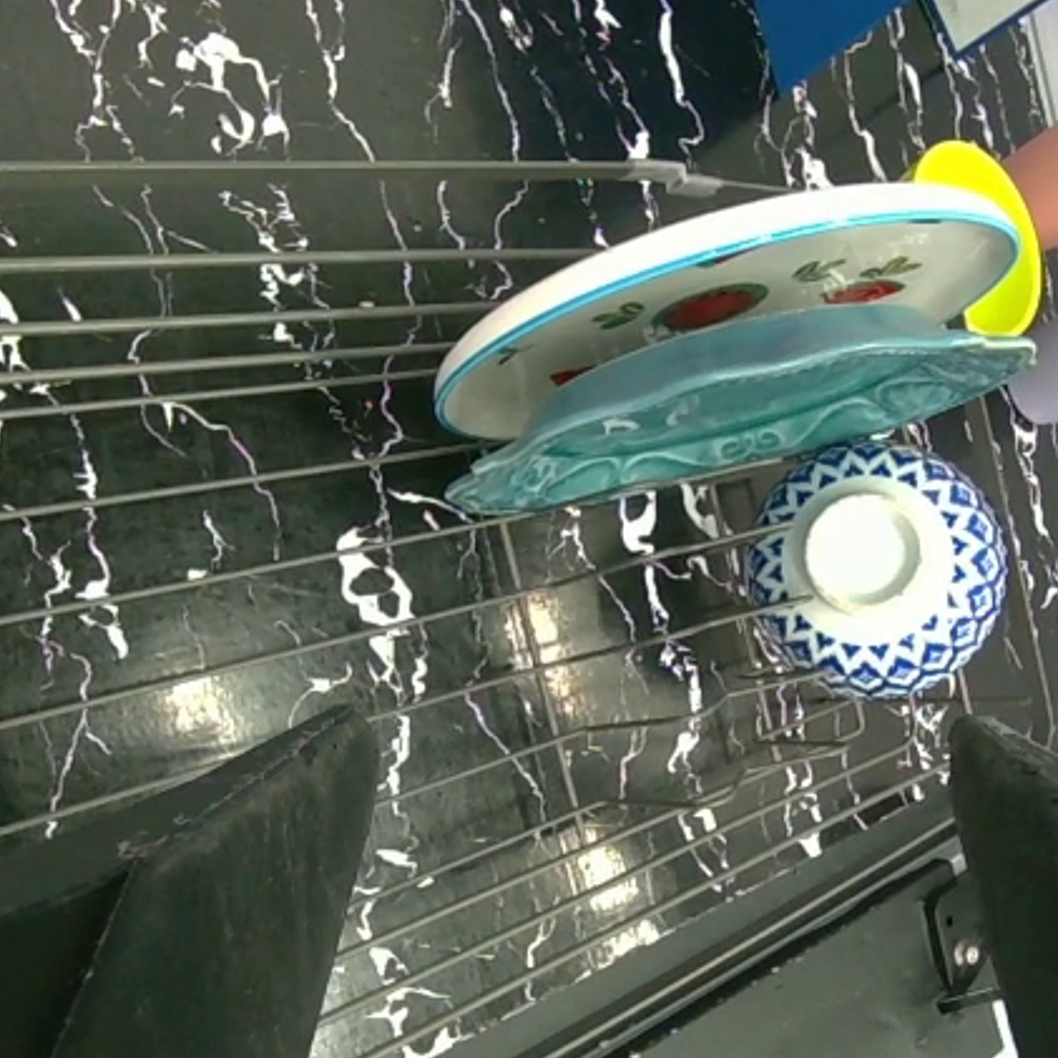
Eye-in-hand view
Q: Would you mind estimating how wide the blue-white patterned bowl at x=890, y=551 is in m? Format: JSON
A: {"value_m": 0.105}
Q: Is it the yellow-green bowl at x=963, y=167 or the white plate at x=931, y=250 that's closer to the camera? Format: JSON
A: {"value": "white plate"}
Q: How far is the white plate at x=931, y=250 located from the yellow-green bowl at x=963, y=167 in m? Format: JSON
A: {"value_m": 0.260}
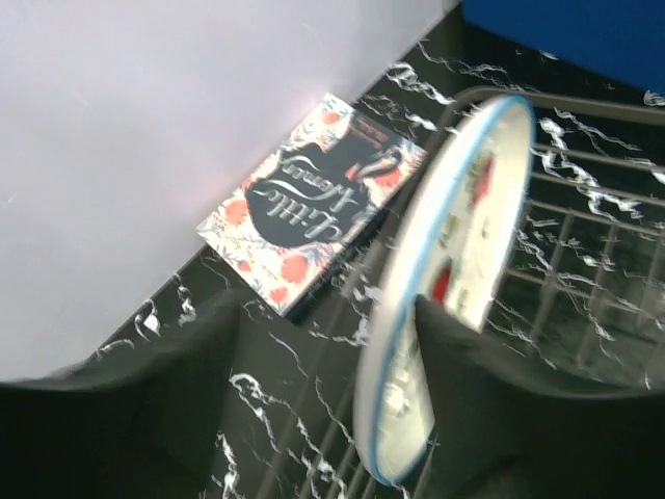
Q: Is it the patterned book or the plate that's closer to the camera? Format: JSON
A: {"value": "plate"}
Q: How far is the plate at x=453, y=241 located from the patterned book at x=287, y=228 in m? Format: JSON
A: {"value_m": 0.195}
